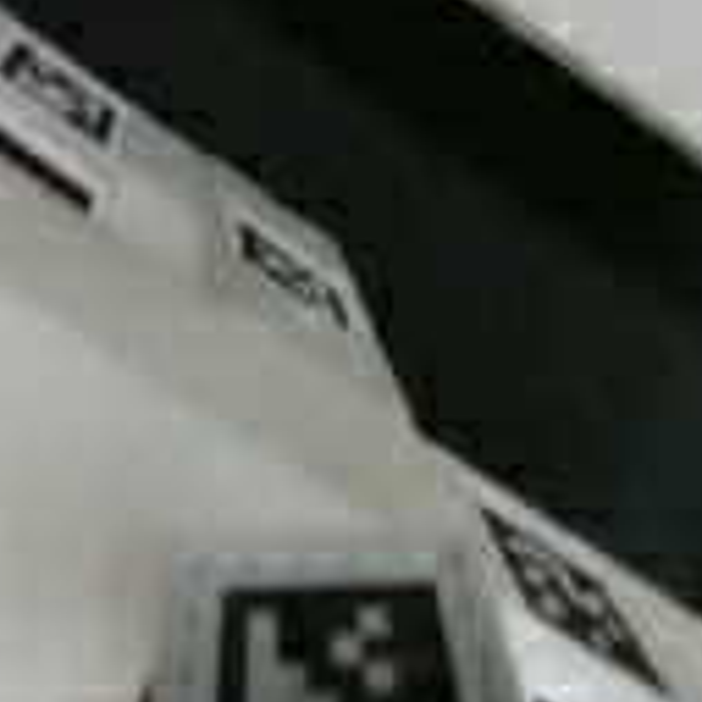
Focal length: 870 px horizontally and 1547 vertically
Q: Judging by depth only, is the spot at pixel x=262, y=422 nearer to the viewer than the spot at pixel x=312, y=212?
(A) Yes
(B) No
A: (A)
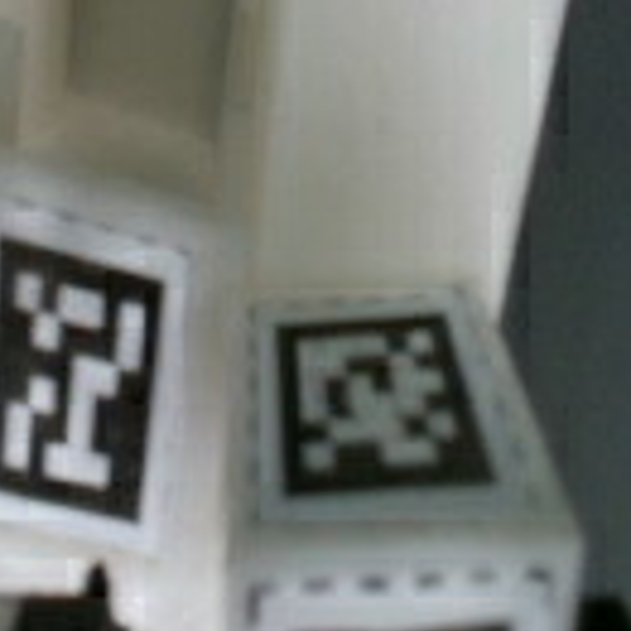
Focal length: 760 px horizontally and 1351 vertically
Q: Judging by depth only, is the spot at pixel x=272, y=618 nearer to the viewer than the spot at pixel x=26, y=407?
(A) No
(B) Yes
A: (B)
